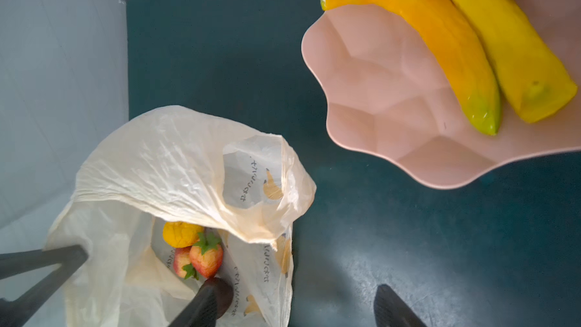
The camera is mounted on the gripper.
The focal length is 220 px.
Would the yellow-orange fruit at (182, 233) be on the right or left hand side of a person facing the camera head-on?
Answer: right
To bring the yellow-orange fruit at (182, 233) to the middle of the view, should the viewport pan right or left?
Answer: left
